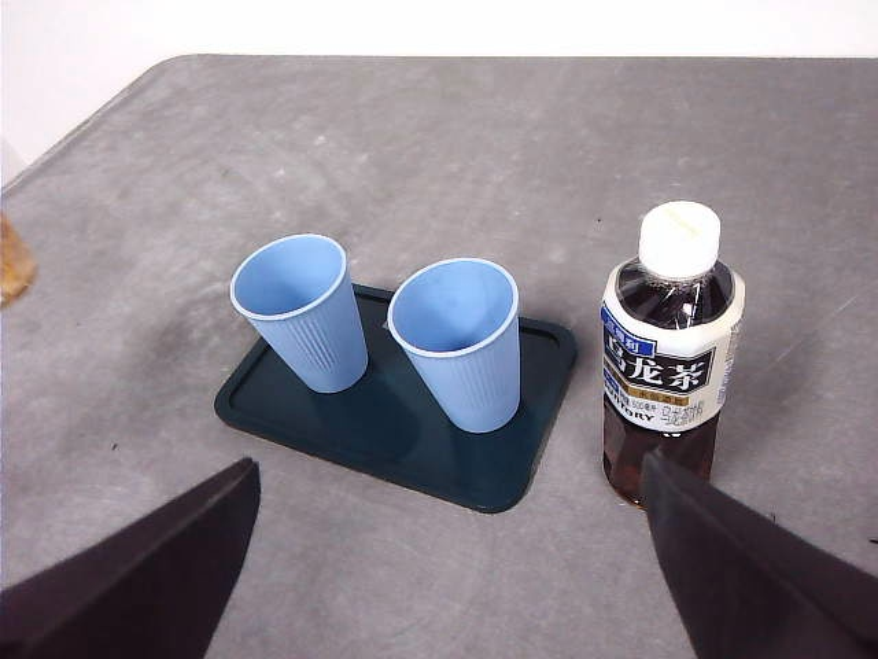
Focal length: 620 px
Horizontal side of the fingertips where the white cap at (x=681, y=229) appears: right
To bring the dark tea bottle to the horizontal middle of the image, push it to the left.
